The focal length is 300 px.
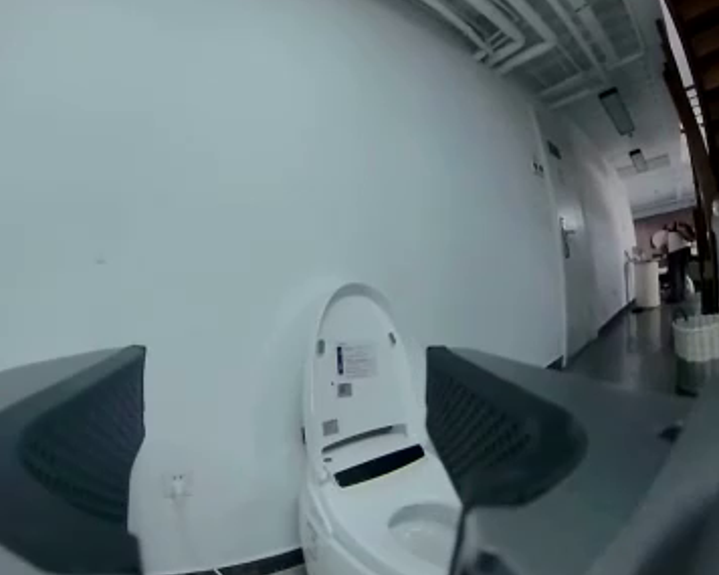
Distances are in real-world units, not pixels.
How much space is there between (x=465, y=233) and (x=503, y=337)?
64.8 centimetres

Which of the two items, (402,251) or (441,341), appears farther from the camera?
(441,341)

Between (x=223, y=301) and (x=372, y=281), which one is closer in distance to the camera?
(x=223, y=301)

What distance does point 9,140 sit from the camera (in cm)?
36.9

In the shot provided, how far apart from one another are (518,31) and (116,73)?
230.5 cm

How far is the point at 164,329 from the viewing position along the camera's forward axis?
2.223ft

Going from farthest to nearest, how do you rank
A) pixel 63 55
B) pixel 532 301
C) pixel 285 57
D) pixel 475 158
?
pixel 532 301
pixel 475 158
pixel 285 57
pixel 63 55

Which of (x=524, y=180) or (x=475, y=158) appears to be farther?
(x=524, y=180)

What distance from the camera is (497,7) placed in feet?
4.421

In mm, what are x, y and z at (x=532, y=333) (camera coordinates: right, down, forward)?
(1100, 328, 1963)

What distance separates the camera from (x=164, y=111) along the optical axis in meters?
0.620

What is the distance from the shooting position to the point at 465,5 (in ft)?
4.677

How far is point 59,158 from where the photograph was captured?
0.465 m

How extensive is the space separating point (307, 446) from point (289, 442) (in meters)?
0.138

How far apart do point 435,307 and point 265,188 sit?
2.775 ft

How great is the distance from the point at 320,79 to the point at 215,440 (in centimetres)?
123.8

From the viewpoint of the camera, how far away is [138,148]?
59.0cm

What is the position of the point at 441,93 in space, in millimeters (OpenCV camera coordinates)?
(484, -991, 1421)

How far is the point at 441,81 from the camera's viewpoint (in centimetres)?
143.3

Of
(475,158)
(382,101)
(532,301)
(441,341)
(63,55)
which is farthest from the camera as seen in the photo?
(532,301)

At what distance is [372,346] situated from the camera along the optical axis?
97.2 cm

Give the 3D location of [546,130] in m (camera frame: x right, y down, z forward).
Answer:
(1.796, -1.317, 2.463)

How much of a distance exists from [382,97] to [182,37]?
0.836 meters
